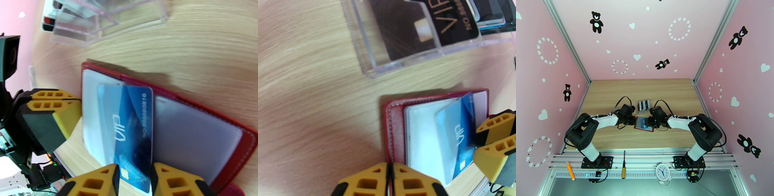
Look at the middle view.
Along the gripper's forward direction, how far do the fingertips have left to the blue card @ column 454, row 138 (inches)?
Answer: 0.9 in
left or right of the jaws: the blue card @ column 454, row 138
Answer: right
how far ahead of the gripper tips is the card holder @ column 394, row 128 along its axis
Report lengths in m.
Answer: 0.013 m
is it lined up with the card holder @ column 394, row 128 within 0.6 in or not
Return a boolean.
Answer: false
